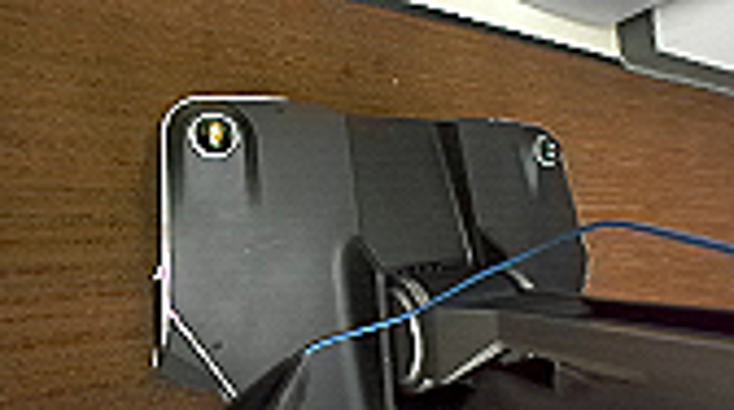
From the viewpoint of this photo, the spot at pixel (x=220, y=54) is 77.5 centimetres away.
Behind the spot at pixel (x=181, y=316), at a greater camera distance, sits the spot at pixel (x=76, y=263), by 20.1 centimetres.
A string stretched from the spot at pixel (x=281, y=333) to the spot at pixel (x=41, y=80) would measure 57.4 centimetres.
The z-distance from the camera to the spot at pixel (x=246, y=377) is 41.5 centimetres.
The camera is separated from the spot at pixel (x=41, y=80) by 62.8 centimetres.
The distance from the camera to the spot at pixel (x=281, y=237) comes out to 46.9 centimetres.
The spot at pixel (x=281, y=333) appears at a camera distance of 43.9 centimetres.
